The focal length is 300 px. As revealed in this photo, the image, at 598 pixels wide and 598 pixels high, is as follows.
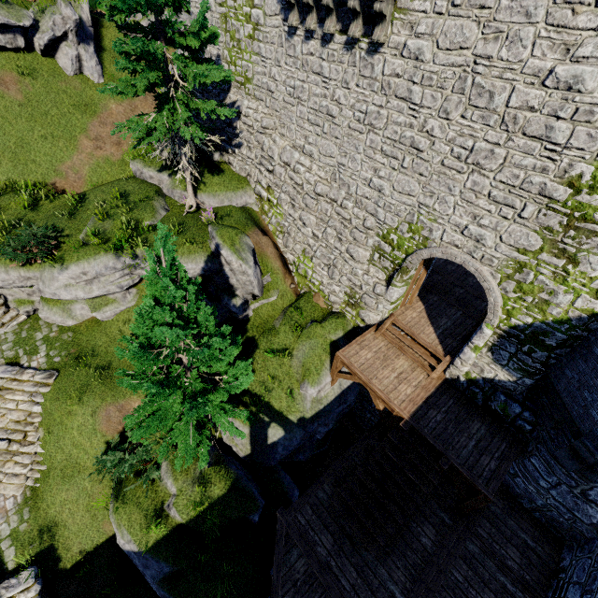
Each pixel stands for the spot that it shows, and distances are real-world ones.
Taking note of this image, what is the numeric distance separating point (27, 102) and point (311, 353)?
18.5 metres

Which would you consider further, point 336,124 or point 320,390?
point 320,390

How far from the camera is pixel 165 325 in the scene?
700 cm

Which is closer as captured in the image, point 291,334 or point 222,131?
point 291,334

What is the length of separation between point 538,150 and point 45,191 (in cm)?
1898

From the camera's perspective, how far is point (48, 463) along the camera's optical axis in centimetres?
1036

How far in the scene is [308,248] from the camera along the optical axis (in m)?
13.4

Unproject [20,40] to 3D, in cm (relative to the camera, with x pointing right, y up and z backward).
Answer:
(-1360, 1260, -1458)

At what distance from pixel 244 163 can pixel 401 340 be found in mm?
10886

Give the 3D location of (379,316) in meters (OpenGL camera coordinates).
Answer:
(3.33, -0.71, -12.30)

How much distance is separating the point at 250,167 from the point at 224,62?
4.64 m

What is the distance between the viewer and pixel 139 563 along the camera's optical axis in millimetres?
9156

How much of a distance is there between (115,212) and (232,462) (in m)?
11.5

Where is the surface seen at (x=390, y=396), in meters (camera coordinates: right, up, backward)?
(3.10, -3.32, -10.17)

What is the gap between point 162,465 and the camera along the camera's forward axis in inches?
403

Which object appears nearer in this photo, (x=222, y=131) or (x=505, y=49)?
(x=505, y=49)

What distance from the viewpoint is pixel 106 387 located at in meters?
10.9

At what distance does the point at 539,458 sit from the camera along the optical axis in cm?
899

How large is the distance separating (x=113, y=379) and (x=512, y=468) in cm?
1434

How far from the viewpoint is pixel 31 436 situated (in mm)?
10477

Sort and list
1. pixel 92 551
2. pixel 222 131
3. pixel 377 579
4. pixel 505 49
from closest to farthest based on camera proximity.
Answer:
pixel 505 49 < pixel 377 579 < pixel 92 551 < pixel 222 131

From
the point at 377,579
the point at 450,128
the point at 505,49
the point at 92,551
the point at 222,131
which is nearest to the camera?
the point at 505,49

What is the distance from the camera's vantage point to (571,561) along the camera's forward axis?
338 inches
